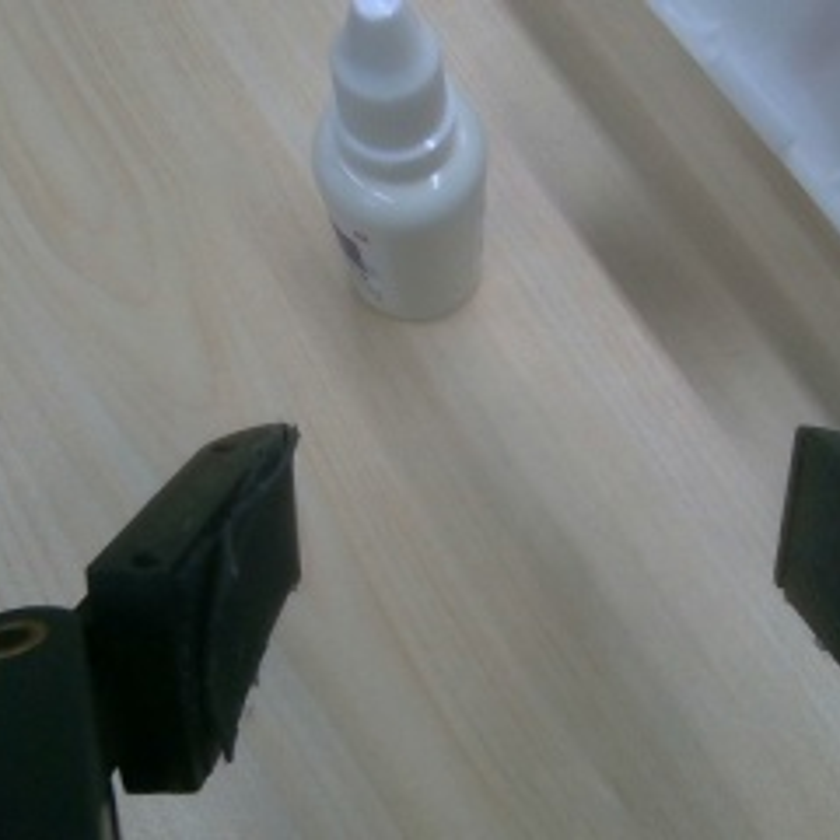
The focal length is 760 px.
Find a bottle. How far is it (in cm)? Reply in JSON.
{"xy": [404, 166], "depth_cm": 12.2}
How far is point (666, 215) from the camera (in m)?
0.181
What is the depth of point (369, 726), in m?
0.158
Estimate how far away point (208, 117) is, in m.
0.183
